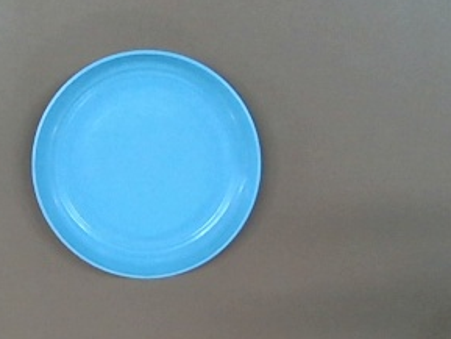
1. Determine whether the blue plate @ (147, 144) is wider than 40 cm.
Nope.
